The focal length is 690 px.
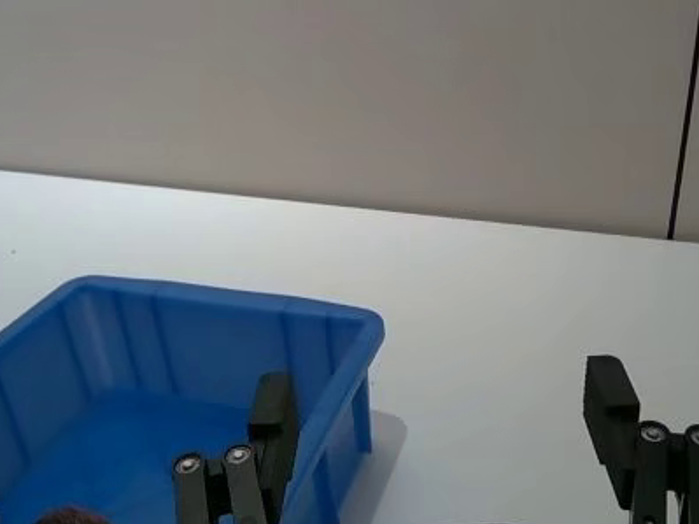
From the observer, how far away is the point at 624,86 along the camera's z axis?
18.39 inches

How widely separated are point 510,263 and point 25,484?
31.7cm

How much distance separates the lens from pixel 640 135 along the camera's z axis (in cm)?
48.0

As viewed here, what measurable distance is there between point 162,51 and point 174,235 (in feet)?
0.507

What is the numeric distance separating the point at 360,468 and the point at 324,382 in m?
0.045

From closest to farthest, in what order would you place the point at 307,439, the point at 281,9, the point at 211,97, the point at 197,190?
the point at 307,439 < the point at 281,9 < the point at 211,97 < the point at 197,190

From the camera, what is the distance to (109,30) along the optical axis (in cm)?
58.2

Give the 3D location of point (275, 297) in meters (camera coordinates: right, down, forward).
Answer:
(-0.036, 0.017, 0.354)

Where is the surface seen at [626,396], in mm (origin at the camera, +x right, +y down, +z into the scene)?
(61, 30, 148)

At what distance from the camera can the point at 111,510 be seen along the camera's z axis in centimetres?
33.5

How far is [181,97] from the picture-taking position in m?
0.594

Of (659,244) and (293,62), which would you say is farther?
(293,62)

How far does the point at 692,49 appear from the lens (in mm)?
438

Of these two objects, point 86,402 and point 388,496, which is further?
point 86,402

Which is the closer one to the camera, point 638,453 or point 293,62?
point 638,453

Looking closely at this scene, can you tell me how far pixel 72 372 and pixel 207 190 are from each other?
0.284m

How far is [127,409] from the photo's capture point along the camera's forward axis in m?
0.391

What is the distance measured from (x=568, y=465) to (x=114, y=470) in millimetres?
221

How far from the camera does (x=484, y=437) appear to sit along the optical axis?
358mm

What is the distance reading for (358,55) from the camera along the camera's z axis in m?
0.526

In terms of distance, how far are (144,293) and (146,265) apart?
16.8 centimetres

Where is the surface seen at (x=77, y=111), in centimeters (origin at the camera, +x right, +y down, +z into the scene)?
(-24.3, -13.6, 63.7)

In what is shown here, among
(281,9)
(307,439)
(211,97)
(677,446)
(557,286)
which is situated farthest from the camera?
(211,97)
